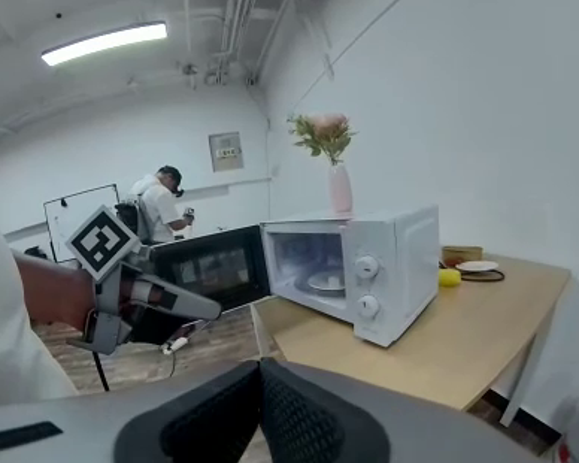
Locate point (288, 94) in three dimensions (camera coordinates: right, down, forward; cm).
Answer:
(2.1, -159.5, 245.2)

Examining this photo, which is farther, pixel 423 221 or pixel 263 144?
pixel 263 144

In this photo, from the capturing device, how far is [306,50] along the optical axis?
1900 mm

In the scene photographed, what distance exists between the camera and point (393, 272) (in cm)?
37.0

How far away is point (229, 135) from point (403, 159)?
262.8 cm

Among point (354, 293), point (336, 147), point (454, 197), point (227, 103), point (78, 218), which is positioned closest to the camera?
point (354, 293)

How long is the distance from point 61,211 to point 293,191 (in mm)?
3184

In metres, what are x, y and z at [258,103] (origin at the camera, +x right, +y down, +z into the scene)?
(-0.429, -1.967, 3.223)

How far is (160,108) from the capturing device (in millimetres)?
2687

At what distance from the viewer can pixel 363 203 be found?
1621 mm

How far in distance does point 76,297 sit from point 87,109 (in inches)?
149.25

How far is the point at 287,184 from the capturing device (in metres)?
2.916

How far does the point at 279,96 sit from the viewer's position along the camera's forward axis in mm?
2689

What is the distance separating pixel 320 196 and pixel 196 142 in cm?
200.2

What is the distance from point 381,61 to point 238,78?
8.530 feet

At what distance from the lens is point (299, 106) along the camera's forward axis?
2.283 metres

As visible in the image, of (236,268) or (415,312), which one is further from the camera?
(236,268)

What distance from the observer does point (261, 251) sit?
69.6cm

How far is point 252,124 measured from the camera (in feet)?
10.591

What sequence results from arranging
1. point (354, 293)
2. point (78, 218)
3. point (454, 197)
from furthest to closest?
point (78, 218) → point (454, 197) → point (354, 293)

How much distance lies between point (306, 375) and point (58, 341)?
3.118 m

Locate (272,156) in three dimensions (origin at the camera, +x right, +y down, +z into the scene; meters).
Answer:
(-0.237, -1.109, 3.239)

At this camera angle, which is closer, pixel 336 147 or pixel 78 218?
pixel 336 147
